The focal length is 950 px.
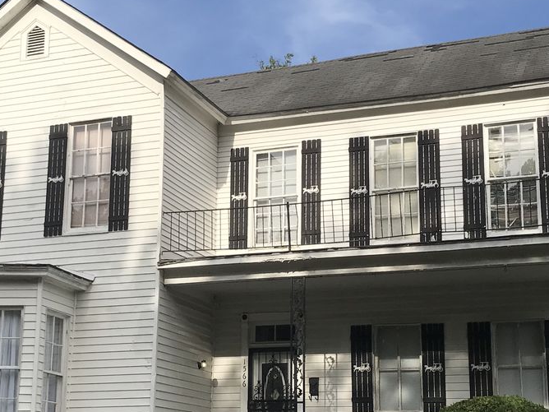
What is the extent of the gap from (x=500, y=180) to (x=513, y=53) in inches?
138

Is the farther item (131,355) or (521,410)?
(131,355)

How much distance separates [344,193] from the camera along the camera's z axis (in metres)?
16.9

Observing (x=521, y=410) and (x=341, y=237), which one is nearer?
(x=521, y=410)

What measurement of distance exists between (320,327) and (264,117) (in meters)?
4.03

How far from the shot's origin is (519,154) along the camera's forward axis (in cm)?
1614

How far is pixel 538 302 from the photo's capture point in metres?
15.3

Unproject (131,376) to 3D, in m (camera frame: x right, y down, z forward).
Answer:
(-2.30, 2.74, 15.12)

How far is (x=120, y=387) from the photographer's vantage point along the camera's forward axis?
1515cm

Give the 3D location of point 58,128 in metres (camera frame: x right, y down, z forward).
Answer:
(-3.83, -1.37, 16.84)

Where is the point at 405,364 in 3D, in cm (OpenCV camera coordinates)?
(220, 266, 1593)

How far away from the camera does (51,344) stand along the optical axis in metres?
15.1

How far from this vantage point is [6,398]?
14.5 meters

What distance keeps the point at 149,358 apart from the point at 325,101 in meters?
5.79

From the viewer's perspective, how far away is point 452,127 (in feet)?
54.7

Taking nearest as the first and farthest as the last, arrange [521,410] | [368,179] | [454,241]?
[521,410]
[454,241]
[368,179]

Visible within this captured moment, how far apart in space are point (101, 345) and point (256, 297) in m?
3.02

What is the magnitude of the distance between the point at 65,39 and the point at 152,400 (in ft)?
22.3

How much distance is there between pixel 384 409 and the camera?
15771 mm

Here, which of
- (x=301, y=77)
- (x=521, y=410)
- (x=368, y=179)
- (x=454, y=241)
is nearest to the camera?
(x=521, y=410)

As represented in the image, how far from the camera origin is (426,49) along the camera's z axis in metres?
20.0

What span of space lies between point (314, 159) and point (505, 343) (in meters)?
4.64
